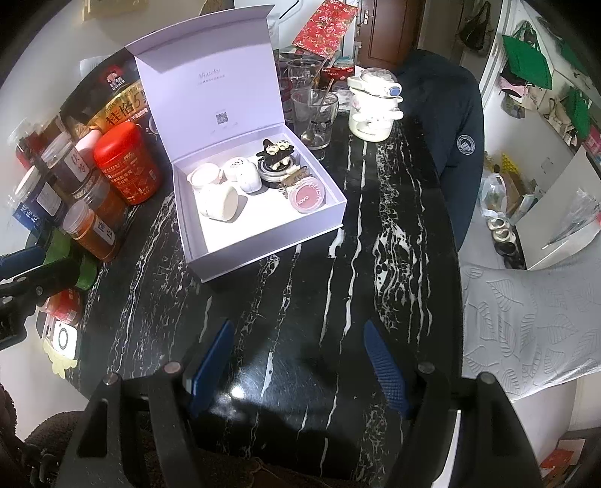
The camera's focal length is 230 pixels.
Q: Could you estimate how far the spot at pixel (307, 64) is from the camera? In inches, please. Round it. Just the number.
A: 18
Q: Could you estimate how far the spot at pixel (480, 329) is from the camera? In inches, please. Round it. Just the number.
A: 20
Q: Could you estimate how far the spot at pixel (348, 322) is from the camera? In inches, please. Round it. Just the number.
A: 11
